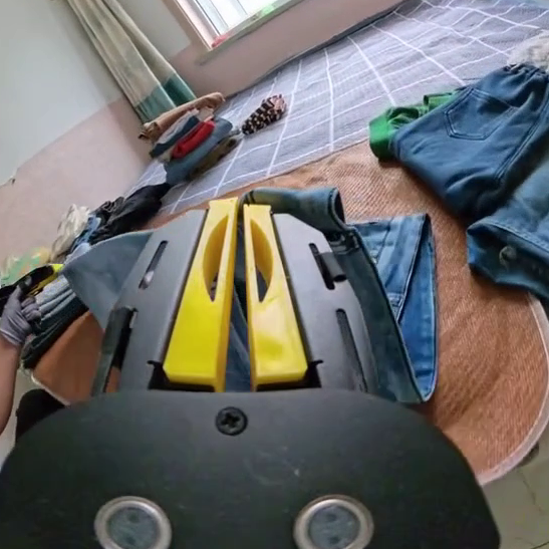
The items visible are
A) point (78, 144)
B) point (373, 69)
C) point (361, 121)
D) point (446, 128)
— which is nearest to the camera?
point (446, 128)

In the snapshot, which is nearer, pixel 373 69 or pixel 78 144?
pixel 373 69

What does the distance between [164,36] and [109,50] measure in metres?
0.688

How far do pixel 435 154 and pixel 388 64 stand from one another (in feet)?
3.604

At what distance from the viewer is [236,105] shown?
7.914 ft

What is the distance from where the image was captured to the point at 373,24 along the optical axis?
192.7 cm

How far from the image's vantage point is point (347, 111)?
1089mm

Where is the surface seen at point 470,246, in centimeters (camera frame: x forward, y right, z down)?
(42.6, 33.8, -3.2)

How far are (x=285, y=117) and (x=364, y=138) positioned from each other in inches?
30.94

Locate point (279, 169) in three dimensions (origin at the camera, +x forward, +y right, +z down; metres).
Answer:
(1.088, 0.024, -0.422)

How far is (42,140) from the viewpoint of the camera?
186.3 centimetres

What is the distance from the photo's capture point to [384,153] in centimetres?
73.4

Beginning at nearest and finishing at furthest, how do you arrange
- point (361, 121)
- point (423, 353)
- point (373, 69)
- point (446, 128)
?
point (423, 353) < point (446, 128) < point (361, 121) < point (373, 69)

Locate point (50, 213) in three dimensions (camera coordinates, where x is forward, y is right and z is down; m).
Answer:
(1.940, -1.935, -0.434)

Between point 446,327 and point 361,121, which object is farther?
point 361,121

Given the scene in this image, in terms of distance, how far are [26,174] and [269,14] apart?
2.850m

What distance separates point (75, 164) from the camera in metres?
2.174

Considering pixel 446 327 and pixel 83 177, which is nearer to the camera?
pixel 446 327

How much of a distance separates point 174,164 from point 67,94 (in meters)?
2.083

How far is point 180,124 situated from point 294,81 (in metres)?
1.143

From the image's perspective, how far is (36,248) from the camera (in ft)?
5.421

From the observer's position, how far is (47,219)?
1.915 m

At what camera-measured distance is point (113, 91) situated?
2.580 metres
